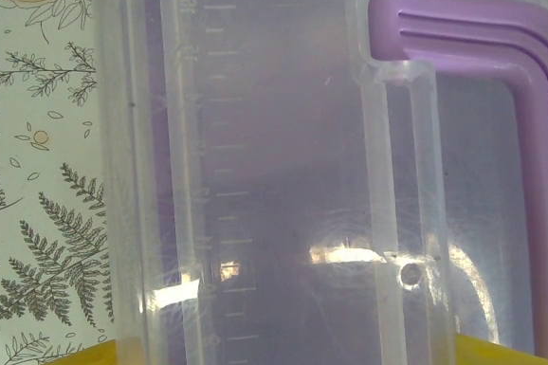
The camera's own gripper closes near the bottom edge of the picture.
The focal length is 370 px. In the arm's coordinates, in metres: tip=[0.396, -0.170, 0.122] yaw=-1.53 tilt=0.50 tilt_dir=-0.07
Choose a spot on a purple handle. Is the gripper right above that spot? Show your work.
Purple handle: pixel (538, 136)
Going straight down, the gripper lands at: (279, 296)
Offset right in the picture ~ 0.146 m
Offset up in the picture ~ 0.085 m
Picture right, in the arm's axes = (cos(yaw), sin(yaw)) = (cos(-1.53), sin(-1.53)) = (0.041, -0.999)
Picture up, in the arm's axes = (-sin(yaw), cos(yaw)) = (0.999, 0.041)
Move = offset right * picture right + offset up * picture up = 0.146 * (0.041, -0.999) + 0.085 * (0.999, 0.041) = (0.091, -0.142) m
Target = tip + move = (0.396, -0.170) + (0.091, -0.142) = (0.487, -0.312) m
Length of the move = sqrt(0.091**2 + (-0.142)**2) = 0.169 m
Lined up (within 0.02 m)? 0.169 >= 0.02, so no
